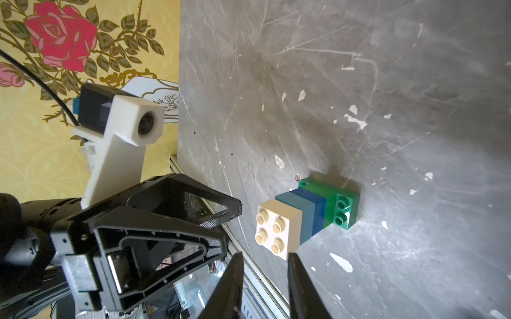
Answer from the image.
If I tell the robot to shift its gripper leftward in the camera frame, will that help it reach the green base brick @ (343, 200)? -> no
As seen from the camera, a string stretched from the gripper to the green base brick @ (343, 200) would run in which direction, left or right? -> right
